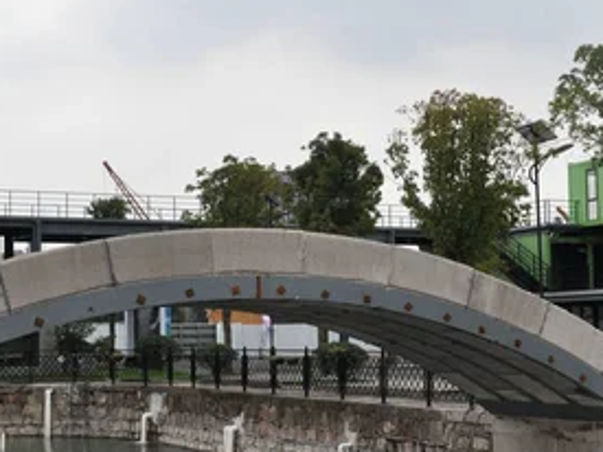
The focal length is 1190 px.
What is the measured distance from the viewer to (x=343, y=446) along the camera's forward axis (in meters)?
25.6

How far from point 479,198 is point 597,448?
20377mm

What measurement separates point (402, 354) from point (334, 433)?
8.23m

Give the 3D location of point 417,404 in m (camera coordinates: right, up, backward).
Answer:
(2.42, -3.72, -24.70)

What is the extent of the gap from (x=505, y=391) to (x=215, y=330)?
147ft

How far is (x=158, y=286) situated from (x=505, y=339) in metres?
4.88

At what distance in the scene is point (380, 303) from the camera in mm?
14723

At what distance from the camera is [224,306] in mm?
15172

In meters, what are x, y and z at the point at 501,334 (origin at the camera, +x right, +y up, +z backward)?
(2.60, -1.42, -15.55)

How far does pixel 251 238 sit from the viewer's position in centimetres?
1403

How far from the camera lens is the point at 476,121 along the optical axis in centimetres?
3723

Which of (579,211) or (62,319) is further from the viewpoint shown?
(579,211)

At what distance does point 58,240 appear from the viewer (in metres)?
58.5

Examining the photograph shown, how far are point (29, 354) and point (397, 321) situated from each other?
32.3 meters

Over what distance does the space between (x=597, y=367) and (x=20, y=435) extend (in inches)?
1042

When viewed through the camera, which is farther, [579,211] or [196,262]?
[579,211]

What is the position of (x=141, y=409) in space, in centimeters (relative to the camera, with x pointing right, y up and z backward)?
(-505, -577, -3718)

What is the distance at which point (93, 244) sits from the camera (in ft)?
42.6

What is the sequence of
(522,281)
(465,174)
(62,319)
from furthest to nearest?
(522,281), (465,174), (62,319)

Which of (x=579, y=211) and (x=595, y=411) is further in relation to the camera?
(x=579, y=211)

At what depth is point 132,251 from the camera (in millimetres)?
13244

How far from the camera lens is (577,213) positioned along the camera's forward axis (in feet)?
190

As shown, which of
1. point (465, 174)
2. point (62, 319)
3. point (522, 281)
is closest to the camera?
point (62, 319)
